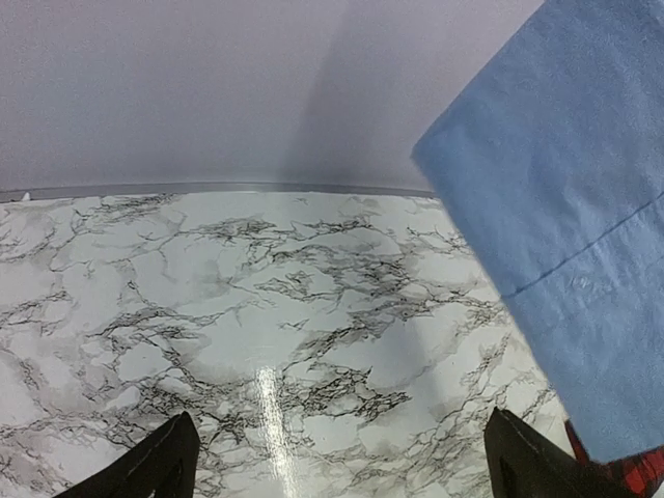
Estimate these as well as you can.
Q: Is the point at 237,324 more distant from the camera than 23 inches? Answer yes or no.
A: no
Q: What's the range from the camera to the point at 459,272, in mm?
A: The depth is 507 millimeters.
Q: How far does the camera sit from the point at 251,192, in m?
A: It's roughly 0.489 meters from the lens.
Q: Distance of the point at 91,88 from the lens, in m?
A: The point at 91,88 sits about 0.319 meters away.
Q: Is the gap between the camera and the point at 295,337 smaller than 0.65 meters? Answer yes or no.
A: yes
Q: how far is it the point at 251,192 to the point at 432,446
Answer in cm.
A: My estimate is 40.6 centimeters.
